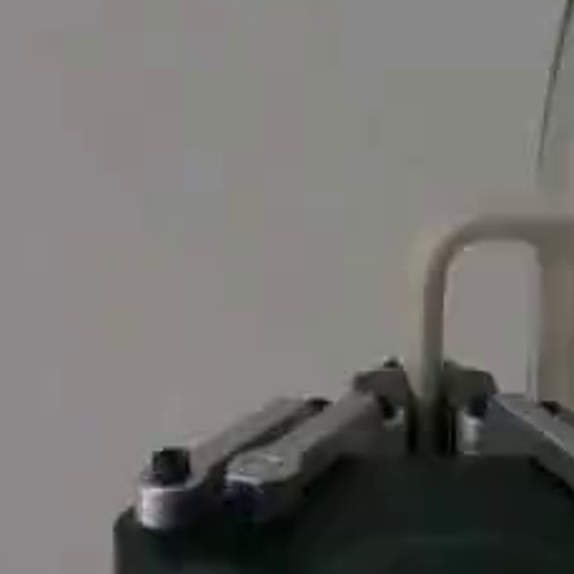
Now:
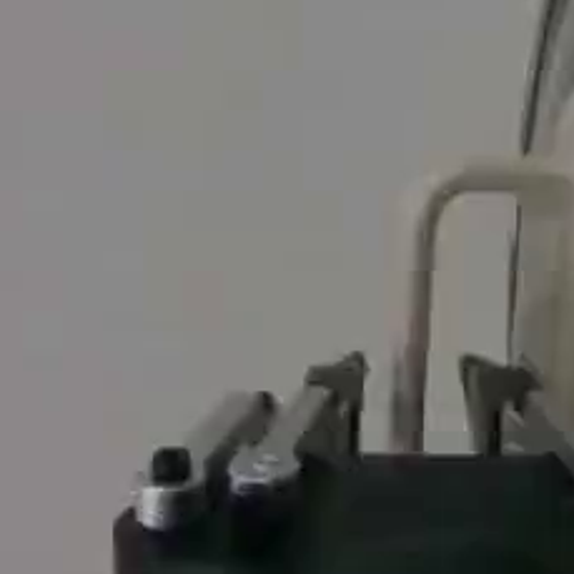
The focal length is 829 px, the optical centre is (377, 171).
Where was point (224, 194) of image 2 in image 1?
[358, 54]
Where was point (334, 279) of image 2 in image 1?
[475, 143]
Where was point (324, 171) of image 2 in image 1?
[463, 27]
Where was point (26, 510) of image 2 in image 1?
[170, 378]
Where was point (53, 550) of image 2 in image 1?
[198, 418]
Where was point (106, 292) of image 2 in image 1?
[240, 159]
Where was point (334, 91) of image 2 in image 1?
out of view
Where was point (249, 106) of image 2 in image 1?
out of view
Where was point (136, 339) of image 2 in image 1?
[272, 207]
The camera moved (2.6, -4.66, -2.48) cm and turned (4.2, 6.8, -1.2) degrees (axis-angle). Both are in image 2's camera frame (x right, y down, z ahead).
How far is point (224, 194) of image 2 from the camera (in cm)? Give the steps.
In image 1: (358, 54)
Lens distortion: small
With the camera's turn undone = (358, 54) rotated by (-4.2, -6.8, 1.2) degrees = (261, 113)
Shift in y = 113 - 194 = -81 px
Pixels from centre = 113 - 171 = -58 px
Depth = (focal length * move down - pixels from centre * move ahead) / shift = (829 * (-4.66) - (-58) * (-2.48)) / (-81) = (-3863.14 - 143.84) / (-81) = -4006.98 / (-81) = 49.5 cm
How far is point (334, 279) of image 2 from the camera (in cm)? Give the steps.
In image 1: (475, 143)
Lens distortion: small
With the camera's turn undone = (475, 143) rotated by (-4.2, -6.8, 1.2) degrees = (376, 205)
Shift in y = 205 - 279 = -74 px
Pixels from centre = 205 - 171 = 34 px
Depth = (focal length * move down - pixels from centre * move ahead) / shift = (829 * (-4.66) - 34 * (-2.48)) / (-74) = (-3863.14 - (-84.32)) / (-74) = -3778.82 / (-74) = 51.1 cm
